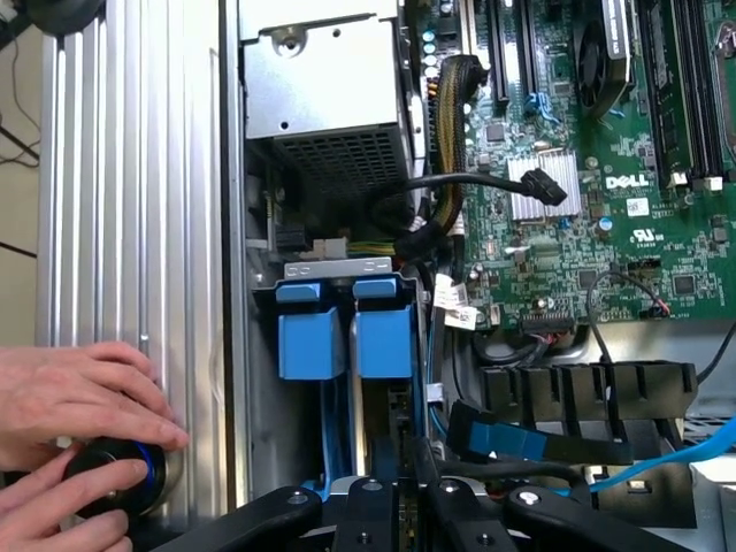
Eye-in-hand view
What's the as-the-crow-flies distance from pixel (493, 380) to the disk at (382, 332)?
8.6 cm
What distance separates the disk at (382, 332) from the camera?
18.1 cm
Find out if the black knob at (127, 455) is farther than 47 cm from the camera
Reply YES or NO.
NO
